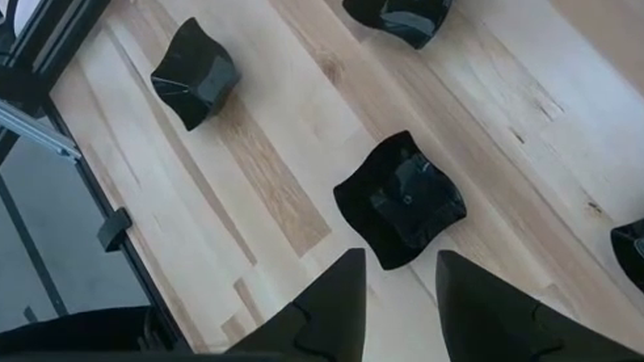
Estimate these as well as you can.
1. How far away is the glossy black rounded-square mini plate at (400, 200) from the hand's fingertips in millimeters? No need to be exact.
256
